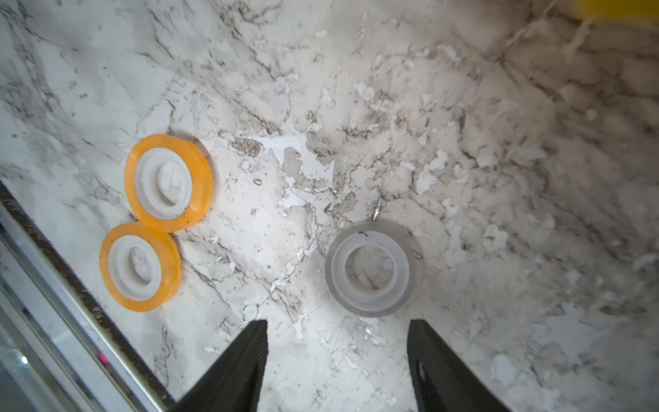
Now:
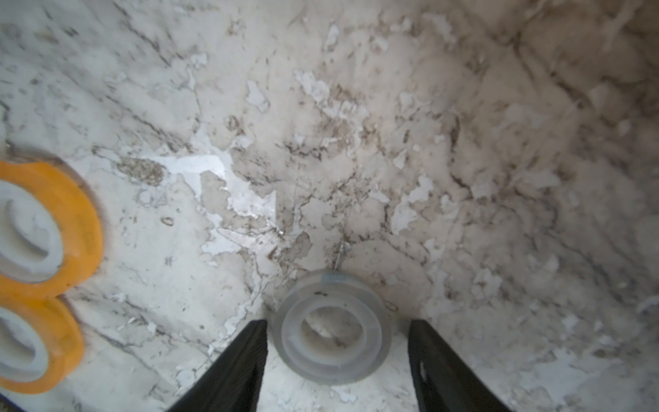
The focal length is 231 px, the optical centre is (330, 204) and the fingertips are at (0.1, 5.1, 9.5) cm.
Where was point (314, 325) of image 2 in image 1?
[355, 269]
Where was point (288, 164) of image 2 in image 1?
[344, 142]
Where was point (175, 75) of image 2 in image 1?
[277, 86]
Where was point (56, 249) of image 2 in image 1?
[186, 196]
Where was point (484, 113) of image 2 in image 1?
[482, 106]
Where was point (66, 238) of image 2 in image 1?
[194, 188]
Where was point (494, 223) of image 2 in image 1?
[497, 187]
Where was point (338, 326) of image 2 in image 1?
[374, 271]
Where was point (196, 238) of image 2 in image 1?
[275, 195]
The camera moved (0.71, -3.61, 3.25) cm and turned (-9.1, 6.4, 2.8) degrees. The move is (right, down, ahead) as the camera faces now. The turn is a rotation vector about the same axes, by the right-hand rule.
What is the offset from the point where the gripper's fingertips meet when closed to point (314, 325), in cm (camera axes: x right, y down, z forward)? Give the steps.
Same point in image 1: (355, 269)
Lens distortion: small
With the camera's turn undone = (355, 269) rotated by (9.1, -6.4, -2.8) degrees = (331, 230)
Shift in y = 230 − 325 = -95 px
Pixels from centre = 230 − 204 = 26 px
Depth = (focal length × move down − pixels from centre × move ahead) / shift = (231 × (-3.61) − 26 × 3.25) / (-95) = (-833.91 − 84.5) / (-95) = -918.41 / (-95) = 9.7 cm
Right of the camera ≈ -0.7 cm
Down from the camera ≈ 4.7 cm
From the fingertips = (right, down, depth) − fingertips = (-0.7, 4.7, 9.7) − (0.1, 5.1, 9.5) = (-0.8, -0.4, 0.2) cm
Would the fingertips close on that exact spot? yes
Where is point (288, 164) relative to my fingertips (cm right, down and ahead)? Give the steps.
Same point in image 1: (344, 142)
Lens distortion: small
With the camera's turn undone = (344, 142) rotated by (9.1, -6.4, -2.8) degrees = (314, 101)
Shift in y = 101 − 164 = -63 px
Pixels from centre = 101 − 204 = -103 px
Depth = (focal length × move down − pixels from centre × move ahead) / shift = (231 × (-3.61) − (-103) × 3.25) / (-63) = (-833.91 − (-334.75)) / (-63) = -499.16 / (-63) = 7.9 cm
Right of the camera = (x − centre x) × depth / focal length = (288 − 330) × 7.9 / 231 = -1.4 cm
Down from the camera = (y − centre y) × depth / focal length = (164 − 204) × 7.9 / 231 = -1.4 cm
From the fingertips = (right, down, depth) − fingertips = (-1.4, -1.4, 7.9) − (0.1, 5.1, 9.5) = (-1.5, -6.5, -1.6) cm
Would the fingertips close on that exact spot? no
